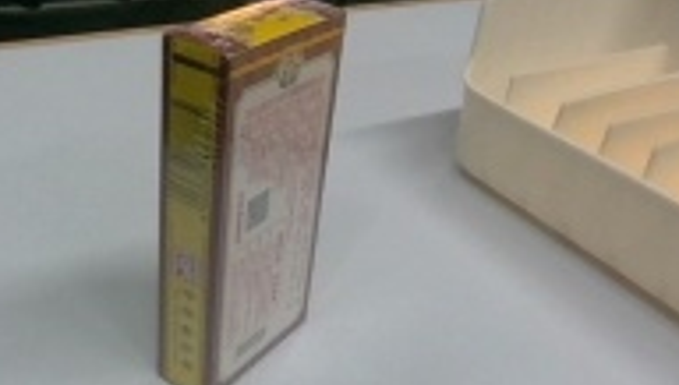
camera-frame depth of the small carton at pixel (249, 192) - 0.223 metres
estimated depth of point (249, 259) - 0.237 metres
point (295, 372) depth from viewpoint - 0.267 metres
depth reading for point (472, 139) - 0.392 metres
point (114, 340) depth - 0.265 metres
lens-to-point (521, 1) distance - 0.394 metres
